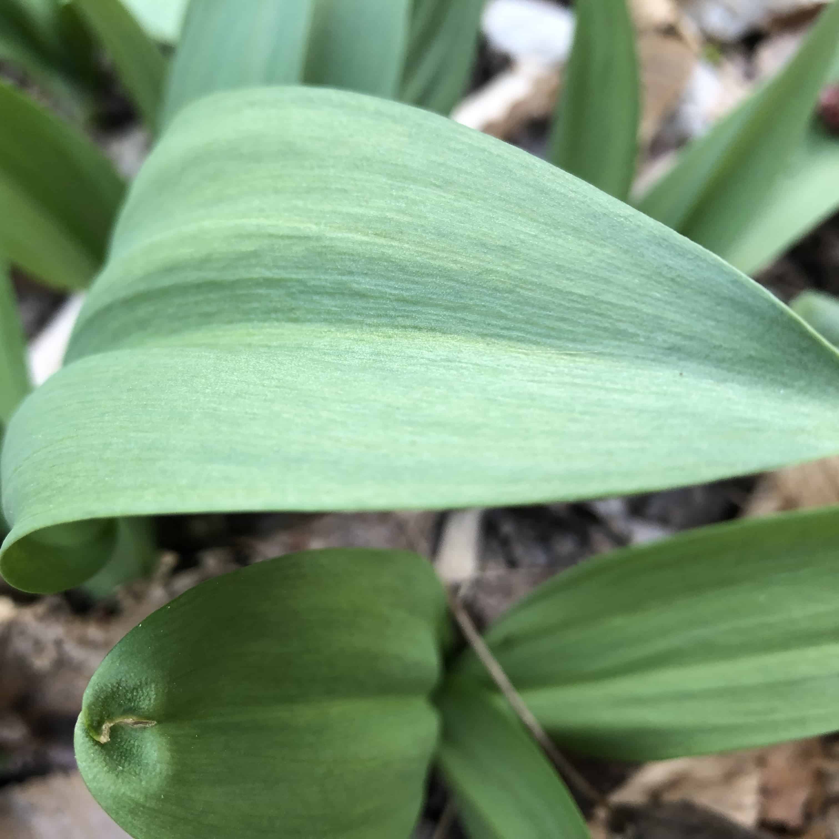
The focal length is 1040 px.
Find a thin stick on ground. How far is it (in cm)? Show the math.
Pixel: (519, 702)
Endpoints: (447, 590), (603, 805)
Span in the image = sqrt((603 - 447)^2 + (805 - 590)^2) = 266 px
Actual span ≈ 5.0 cm
Distance from the camera = focal length * actual span / span in the image = 1040 * 5.0 / 266 = 19.5 cm
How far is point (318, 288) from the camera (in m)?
0.139
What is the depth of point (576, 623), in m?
0.186
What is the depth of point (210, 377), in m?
0.133
